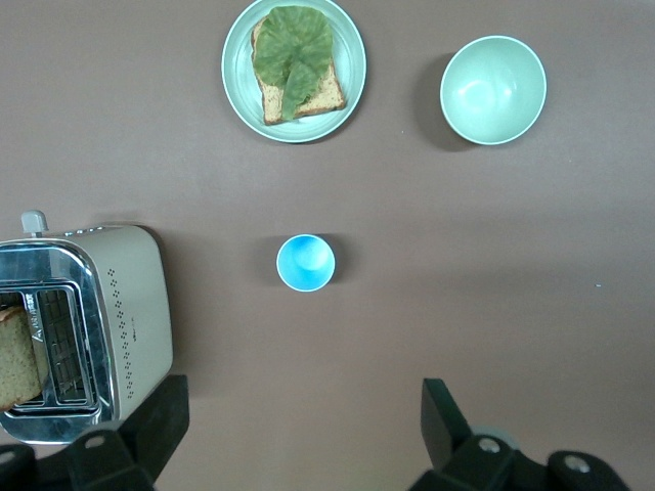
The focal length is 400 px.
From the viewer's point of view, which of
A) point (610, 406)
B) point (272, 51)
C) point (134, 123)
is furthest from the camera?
point (610, 406)

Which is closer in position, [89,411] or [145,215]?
[89,411]

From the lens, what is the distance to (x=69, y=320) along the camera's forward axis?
0.476 meters

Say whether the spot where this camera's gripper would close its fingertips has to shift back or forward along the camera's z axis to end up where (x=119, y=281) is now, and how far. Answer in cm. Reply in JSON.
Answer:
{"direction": "forward", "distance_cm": 32.3}

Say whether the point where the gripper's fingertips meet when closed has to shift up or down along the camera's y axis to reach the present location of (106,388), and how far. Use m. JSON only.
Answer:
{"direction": "down", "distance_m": 0.103}

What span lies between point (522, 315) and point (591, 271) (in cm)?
12.1

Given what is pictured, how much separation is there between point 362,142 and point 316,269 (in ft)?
0.658

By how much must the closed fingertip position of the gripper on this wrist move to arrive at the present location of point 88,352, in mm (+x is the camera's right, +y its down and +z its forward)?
(-275, 58, 298)

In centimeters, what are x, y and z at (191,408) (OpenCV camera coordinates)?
(-23.2, 26.6, 66.0)

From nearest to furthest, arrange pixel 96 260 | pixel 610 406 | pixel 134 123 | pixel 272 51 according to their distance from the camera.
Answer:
pixel 96 260 → pixel 272 51 → pixel 134 123 → pixel 610 406

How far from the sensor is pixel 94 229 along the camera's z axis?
1.815 ft

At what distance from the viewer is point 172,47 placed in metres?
0.566

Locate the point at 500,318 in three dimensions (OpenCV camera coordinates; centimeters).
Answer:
(26.5, 10.7, 61.4)

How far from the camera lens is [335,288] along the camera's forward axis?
61.7 centimetres

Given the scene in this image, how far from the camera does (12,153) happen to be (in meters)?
0.599

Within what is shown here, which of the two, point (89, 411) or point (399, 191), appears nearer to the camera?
point (89, 411)

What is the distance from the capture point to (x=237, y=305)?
628mm

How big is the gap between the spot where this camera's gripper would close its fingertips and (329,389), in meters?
0.508

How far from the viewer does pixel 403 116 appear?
0.571 metres

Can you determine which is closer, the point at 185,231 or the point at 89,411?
the point at 89,411

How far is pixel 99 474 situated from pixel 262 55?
1.800 ft

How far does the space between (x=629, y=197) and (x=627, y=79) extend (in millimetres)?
167

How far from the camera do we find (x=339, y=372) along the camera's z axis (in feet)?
2.097

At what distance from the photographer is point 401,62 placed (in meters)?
0.559

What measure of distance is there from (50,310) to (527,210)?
25.46 inches

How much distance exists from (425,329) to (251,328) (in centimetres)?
27.5

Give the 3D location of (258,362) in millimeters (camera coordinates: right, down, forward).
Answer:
(-117, 183, 642)
